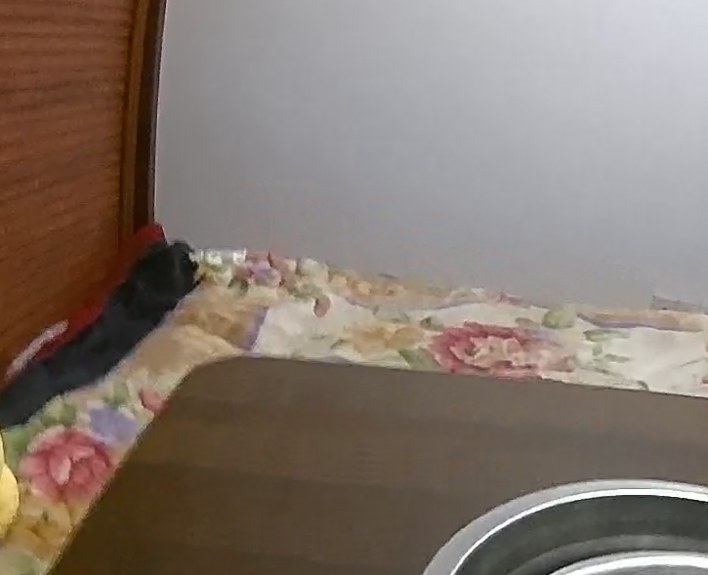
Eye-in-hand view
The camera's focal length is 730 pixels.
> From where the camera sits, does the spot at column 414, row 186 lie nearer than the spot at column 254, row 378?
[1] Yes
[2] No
[2]
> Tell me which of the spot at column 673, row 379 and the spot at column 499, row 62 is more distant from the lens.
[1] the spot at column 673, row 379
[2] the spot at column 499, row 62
[2]
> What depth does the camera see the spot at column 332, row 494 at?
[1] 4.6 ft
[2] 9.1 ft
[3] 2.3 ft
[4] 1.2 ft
[4]
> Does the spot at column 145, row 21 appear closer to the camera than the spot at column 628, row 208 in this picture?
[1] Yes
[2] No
[1]
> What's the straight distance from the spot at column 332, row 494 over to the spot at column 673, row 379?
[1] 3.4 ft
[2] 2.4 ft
[1]
